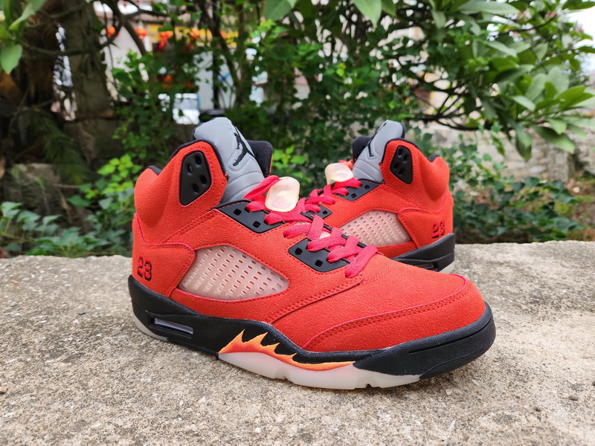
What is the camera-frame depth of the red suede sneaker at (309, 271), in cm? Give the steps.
Opposite edges: (145, 169), (443, 373)
Real size across the line of sight ≈ 28.1 cm
Size in pixels = sqrt((443 - 145)^2 + (373 - 169)^2) = 361 px
Focal length ≈ 400 px
Distance = focal length * real size / size in pixels = 400 * 28.1 / 361 = 31.1 cm
